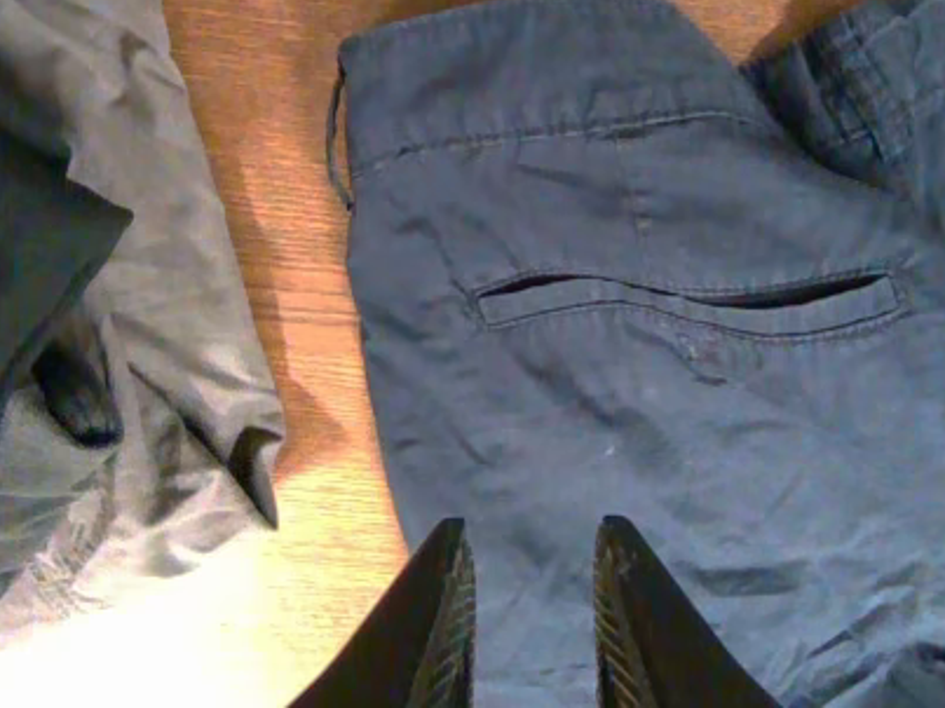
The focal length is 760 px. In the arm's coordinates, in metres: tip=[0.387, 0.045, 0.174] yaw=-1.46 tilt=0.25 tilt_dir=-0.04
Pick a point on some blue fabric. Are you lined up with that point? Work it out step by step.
Blue fabric: at (833, 310)
Spot straight below the gripper: (522, 286)
Error right in the image ~ 0.092 m
Error up in the image ~ 0.001 m
Image right, in the arm's axes = (cos(yaw), sin(yaw)) = (cos(-1.46), sin(-1.46)) = (0.111, -0.994)
Image up, in the arm's axes = (-sin(yaw), cos(yaw)) = (0.994, 0.111)
Move = error right * image right + error up * image up = 0.092 * (0.111, -0.994) + 0.001 * (0.994, 0.111) = (0.011, -0.091) m
Target = tip + move = (0.387, 0.045) + (0.011, -0.091) = (0.398, -0.046) m
Distance to move = sqrt(0.011**2 + (-0.091)**2) = 0.092 m
Lined up (within 0.02 m)? 0.092 >= 0.02, so no
